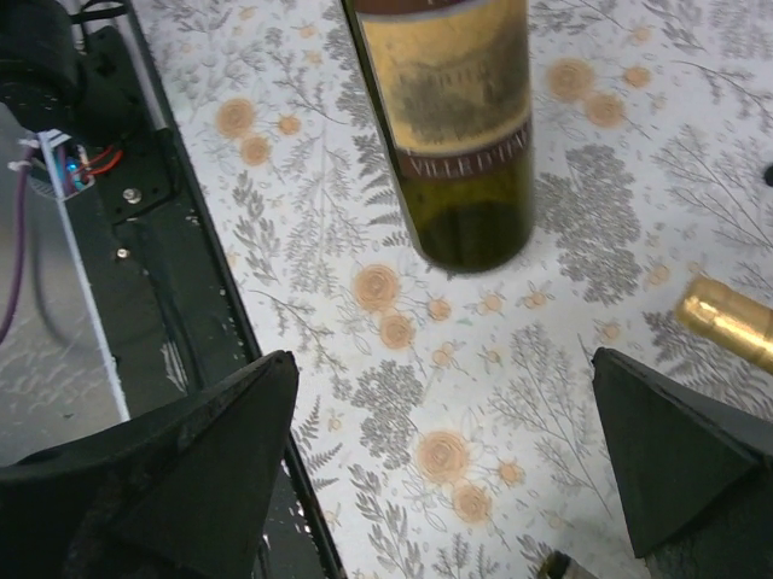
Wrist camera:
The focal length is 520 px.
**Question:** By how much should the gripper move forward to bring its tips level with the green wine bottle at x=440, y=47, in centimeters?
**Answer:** Along the gripper's pointing direction, the green wine bottle at x=440, y=47 lies ahead of the fingertips by 11.1 centimetres.

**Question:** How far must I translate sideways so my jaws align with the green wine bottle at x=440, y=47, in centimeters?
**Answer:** The horizontal offset in the image from the tool tip to the green wine bottle at x=440, y=47 is 0.2 centimetres left.

